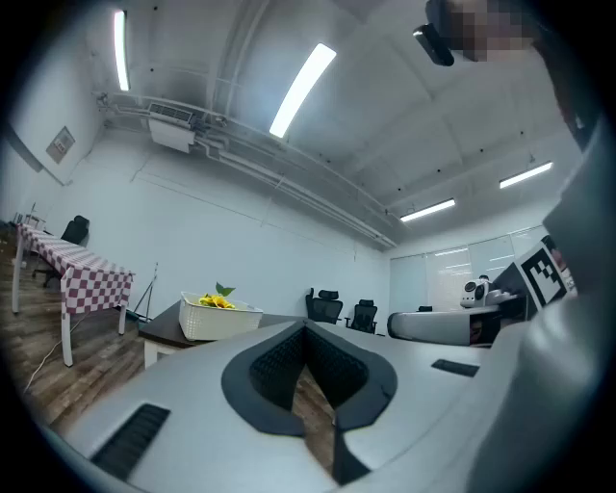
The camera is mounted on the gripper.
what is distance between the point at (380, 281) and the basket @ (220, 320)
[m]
4.3 meters.

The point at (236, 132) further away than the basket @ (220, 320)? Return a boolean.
True

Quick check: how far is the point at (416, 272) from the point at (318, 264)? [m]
2.7 meters.

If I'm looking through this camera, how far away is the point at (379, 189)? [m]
3.3 meters.

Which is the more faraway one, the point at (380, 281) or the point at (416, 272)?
The point at (380, 281).

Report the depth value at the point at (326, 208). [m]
2.8 meters.

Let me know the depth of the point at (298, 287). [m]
2.6 meters.

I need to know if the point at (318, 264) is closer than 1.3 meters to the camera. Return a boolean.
False

